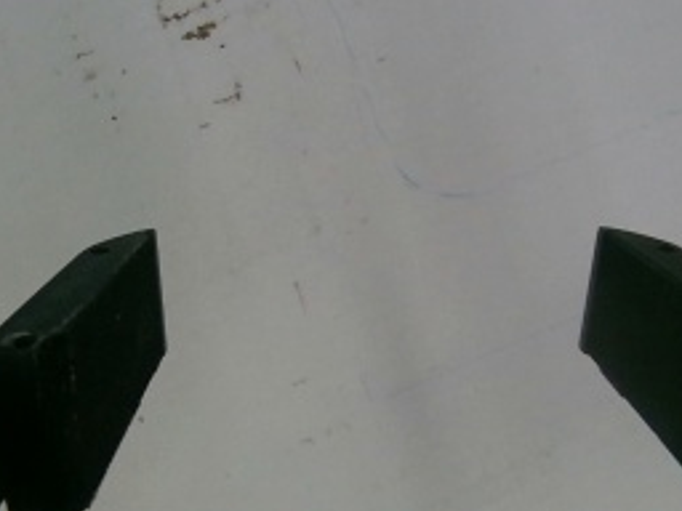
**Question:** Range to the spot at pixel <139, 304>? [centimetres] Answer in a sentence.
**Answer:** Looking through the camera, the spot at pixel <139, 304> is about 9.3 centimetres away.

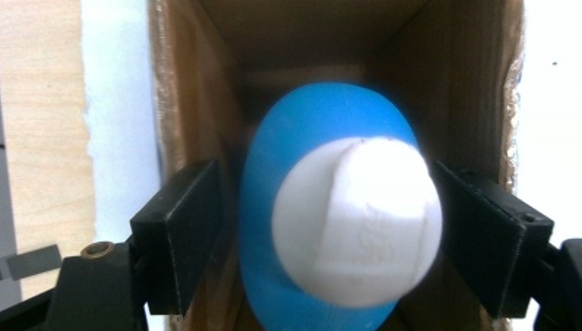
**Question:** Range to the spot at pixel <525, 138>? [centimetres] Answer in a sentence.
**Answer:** Looking through the camera, the spot at pixel <525, 138> is about 25.1 centimetres away.

